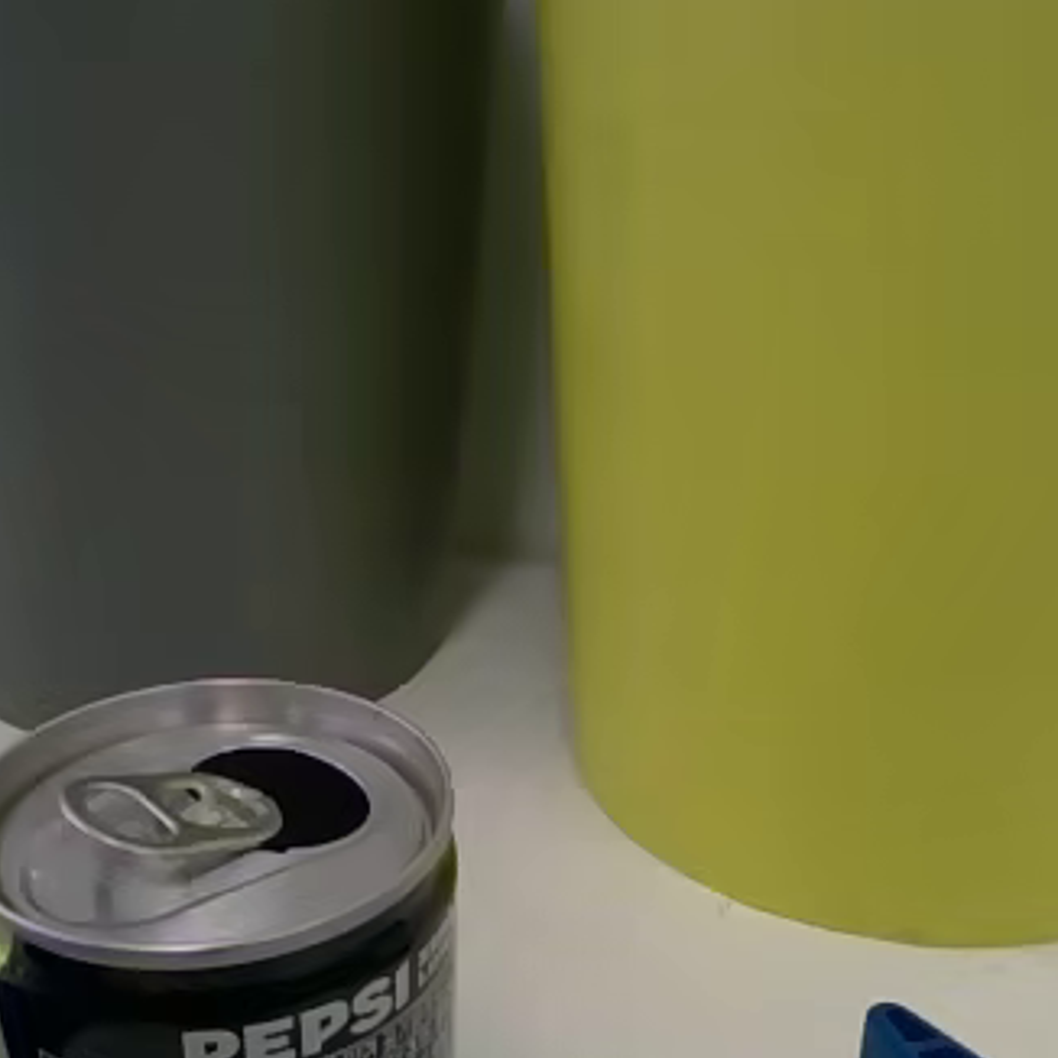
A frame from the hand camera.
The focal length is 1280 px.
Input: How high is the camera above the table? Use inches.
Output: about 6.9 inches
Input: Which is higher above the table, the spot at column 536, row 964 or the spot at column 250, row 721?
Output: the spot at column 250, row 721
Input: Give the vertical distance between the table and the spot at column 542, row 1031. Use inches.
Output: about 0.0 inches
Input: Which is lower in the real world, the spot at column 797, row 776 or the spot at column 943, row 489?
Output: the spot at column 797, row 776
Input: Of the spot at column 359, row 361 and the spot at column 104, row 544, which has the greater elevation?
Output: the spot at column 359, row 361
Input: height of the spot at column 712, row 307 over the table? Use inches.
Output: about 5.1 inches
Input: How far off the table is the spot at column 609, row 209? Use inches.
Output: about 5.7 inches
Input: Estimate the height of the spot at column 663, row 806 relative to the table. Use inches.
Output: about 0.6 inches
